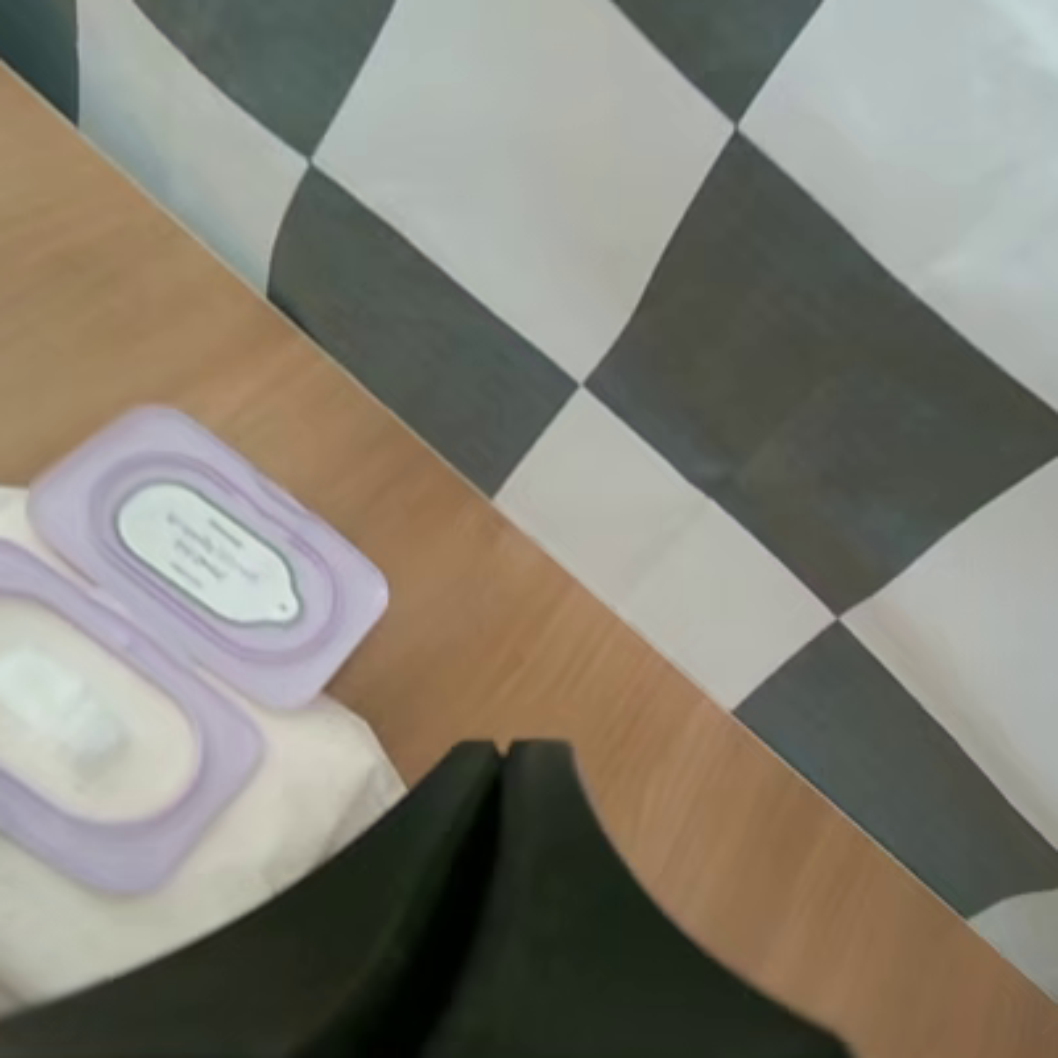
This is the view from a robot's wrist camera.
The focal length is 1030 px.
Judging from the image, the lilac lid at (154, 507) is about 11 centimetres long.
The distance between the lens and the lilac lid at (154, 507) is 34 centimetres.
